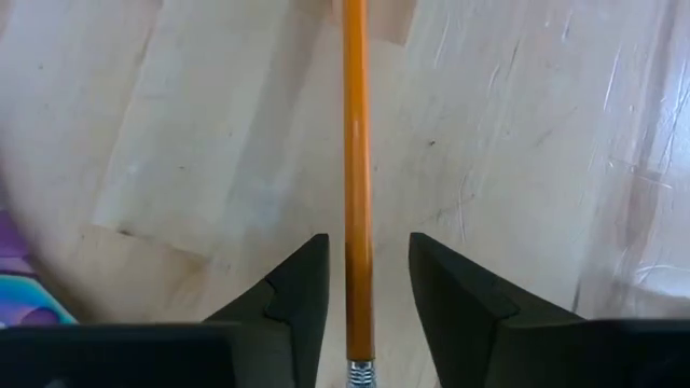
Find the depth of the surface at x=112, y=142.
The surface at x=112, y=142 sits about 11.9 centimeters away.

Estimate the camera's range to the surface at x=422, y=212.
It's about 12.8 centimeters away.

What's the length of the vector from the surface at x=603, y=312 to the surface at x=674, y=92?
About 9.1 centimeters, straight-line.

need distance the surface at x=112, y=142 to the surface at x=279, y=247
About 6.7 centimeters, straight-line.

In this picture, how far from the camera is the surface at x=622, y=251?
Roughly 13.4 centimeters.

What is the distance between the camera and the surface at x=279, y=247?
It's 12.3 centimeters away.

Could you check if the surface at x=674, y=92 is closer to the camera than 5.7 centimeters?
No

